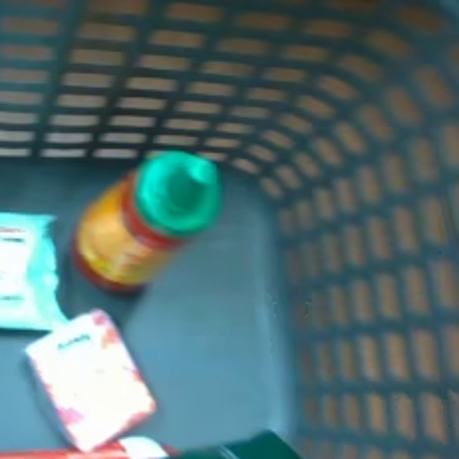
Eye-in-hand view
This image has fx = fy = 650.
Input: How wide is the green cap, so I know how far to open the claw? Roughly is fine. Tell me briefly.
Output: About 0.04m across.
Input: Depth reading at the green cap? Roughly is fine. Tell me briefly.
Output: Roughly 0.30m from the viewpoint.
